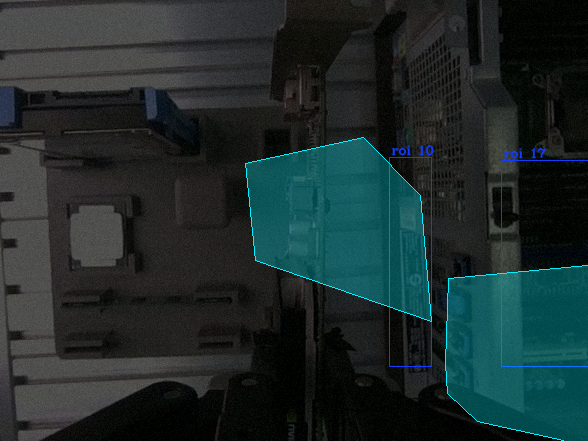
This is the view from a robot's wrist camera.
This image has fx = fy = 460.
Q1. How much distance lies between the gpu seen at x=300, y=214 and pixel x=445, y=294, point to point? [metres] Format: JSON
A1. {"estimate_m": 0.157}

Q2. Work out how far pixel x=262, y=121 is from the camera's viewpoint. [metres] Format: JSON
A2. {"estimate_m": 0.383}

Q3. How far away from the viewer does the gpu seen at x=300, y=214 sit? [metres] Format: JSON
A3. {"estimate_m": 0.151}

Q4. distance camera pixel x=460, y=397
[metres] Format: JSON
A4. {"estimate_m": 0.103}

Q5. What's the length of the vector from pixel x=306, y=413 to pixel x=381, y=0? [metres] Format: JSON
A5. {"estimate_m": 0.316}

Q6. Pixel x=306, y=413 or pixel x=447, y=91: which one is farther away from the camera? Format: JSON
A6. {"estimate": "pixel x=447, y=91"}

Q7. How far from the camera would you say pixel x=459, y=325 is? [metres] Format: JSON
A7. {"estimate_m": 0.268}

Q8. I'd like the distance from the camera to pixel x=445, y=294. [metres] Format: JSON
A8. {"estimate_m": 0.273}

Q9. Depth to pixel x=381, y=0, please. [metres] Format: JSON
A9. {"estimate_m": 0.348}

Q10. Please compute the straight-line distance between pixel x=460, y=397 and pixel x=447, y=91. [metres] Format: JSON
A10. {"estimate_m": 0.215}

